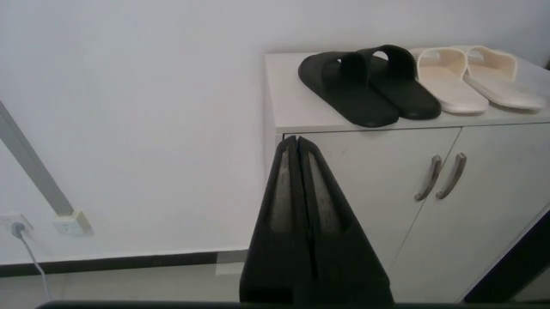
Which is farther away in this picture, pixel (449, 212) or pixel (148, 74)?
Pixel (148, 74).
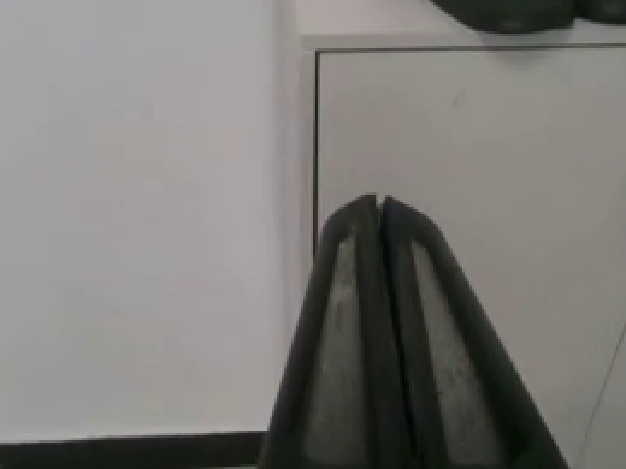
Which is farther away in this picture, pixel (591, 361) or pixel (595, 68)?
Pixel (591, 361).
